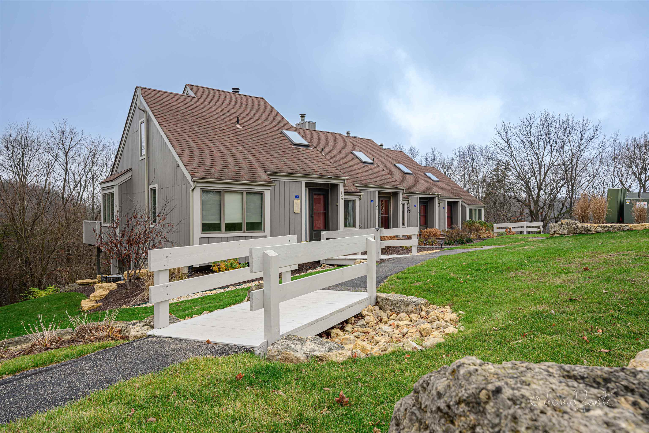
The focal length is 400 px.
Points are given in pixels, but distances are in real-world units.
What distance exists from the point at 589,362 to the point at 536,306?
2.31m

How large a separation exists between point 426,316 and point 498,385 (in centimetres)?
549

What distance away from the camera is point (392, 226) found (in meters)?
23.7

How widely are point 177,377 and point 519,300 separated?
536 centimetres

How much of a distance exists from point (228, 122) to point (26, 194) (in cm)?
1416

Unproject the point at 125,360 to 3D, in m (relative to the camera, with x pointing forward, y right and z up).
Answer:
(4.23, -2.09, -1.51)

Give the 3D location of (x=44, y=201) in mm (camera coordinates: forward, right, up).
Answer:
(23703, -16509, 877)

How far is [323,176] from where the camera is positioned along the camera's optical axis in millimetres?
17047

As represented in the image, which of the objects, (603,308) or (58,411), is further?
(603,308)

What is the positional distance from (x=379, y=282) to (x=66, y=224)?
72.7 feet

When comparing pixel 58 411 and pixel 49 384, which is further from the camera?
pixel 49 384

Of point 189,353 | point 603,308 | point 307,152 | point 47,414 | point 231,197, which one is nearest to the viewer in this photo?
point 47,414

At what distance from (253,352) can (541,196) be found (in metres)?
36.9

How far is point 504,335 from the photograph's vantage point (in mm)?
4898

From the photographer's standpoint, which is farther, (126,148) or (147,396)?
(126,148)

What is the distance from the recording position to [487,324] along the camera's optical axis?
5.56 m

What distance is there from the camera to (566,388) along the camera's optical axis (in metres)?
1.50

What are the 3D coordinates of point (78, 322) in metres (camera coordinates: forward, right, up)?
(6.15, -3.76, -1.61)

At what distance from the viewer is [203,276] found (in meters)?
5.75

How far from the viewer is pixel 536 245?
43.8 feet

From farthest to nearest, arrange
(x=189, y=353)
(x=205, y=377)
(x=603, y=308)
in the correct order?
1. (x=603, y=308)
2. (x=189, y=353)
3. (x=205, y=377)

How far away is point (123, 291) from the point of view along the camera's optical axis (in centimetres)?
1284

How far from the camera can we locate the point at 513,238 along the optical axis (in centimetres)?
2162
